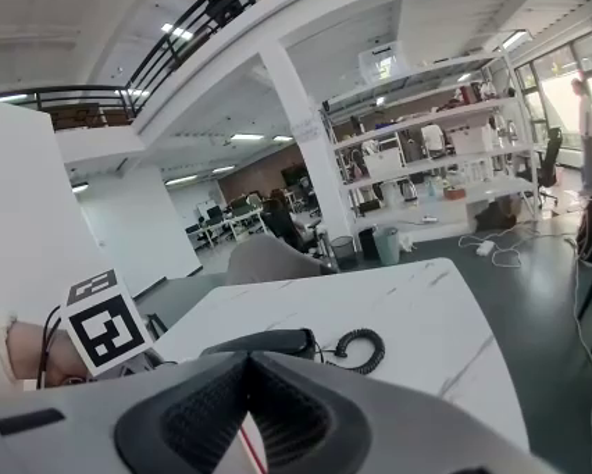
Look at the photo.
The vector from the surface at (64, 200) to the surface at (141, 135) has a length of 256.3 cm.
The vector from the surface at (68, 188) to the surface at (346, 312) has a length of 152.3 cm.
The vector from the surface at (434, 285) to the surface at (425, 166) has a length of 189.5 cm.
For the surface at (68, 188) versus the surface at (346, 312), closer to the camera is the surface at (346, 312).
Given the surface at (277, 331) and the surface at (425, 166), the farther one from the lens is the surface at (425, 166).
